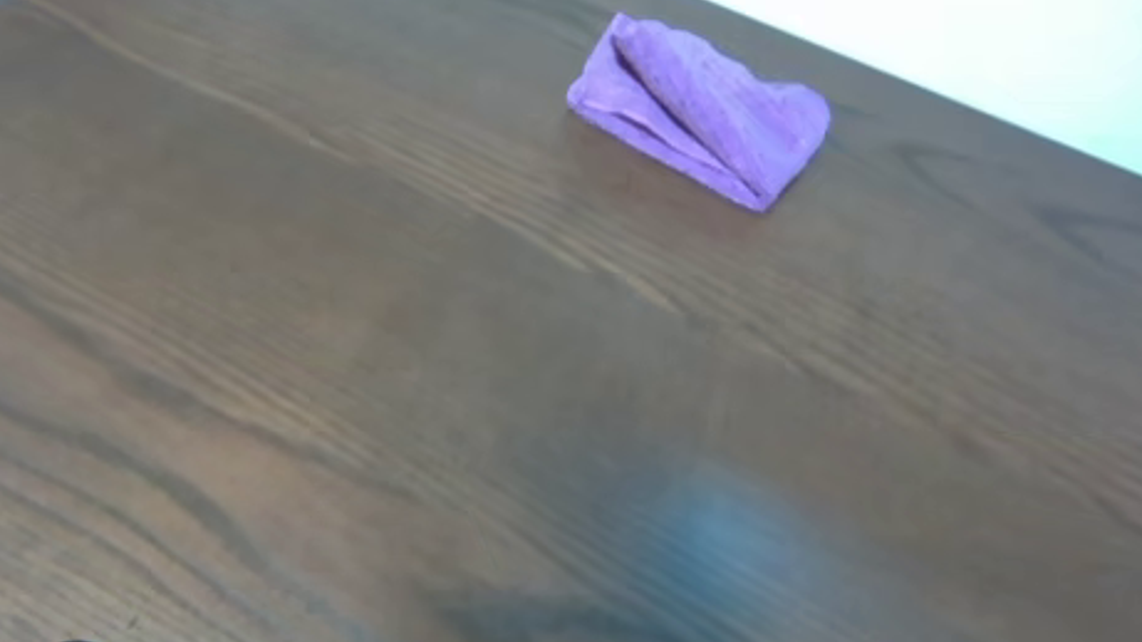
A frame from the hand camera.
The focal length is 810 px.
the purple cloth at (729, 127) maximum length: 15.8cm
